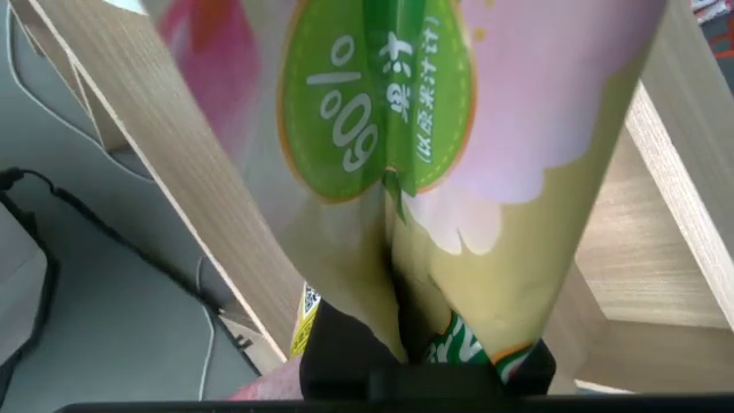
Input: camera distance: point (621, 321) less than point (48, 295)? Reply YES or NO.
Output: YES
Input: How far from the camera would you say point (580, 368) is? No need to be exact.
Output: Its depth is about 55 centimeters.
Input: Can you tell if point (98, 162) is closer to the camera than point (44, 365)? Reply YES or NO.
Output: NO
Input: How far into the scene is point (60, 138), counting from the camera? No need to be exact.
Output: Roughly 89 centimeters.
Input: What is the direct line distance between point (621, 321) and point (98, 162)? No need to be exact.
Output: Around 116 centimeters.
